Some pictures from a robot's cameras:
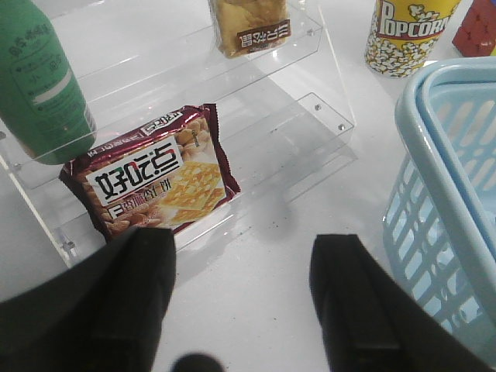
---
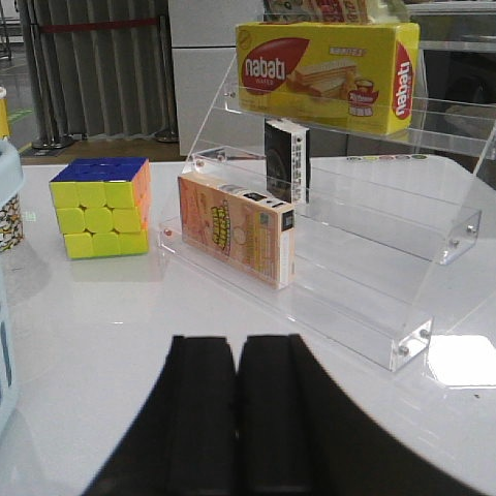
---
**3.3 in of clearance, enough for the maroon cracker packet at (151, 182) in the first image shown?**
Nope.

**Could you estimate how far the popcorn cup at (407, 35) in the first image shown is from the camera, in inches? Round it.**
Approx. 20 in.

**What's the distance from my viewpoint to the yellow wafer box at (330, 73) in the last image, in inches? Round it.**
Approx. 19 in.

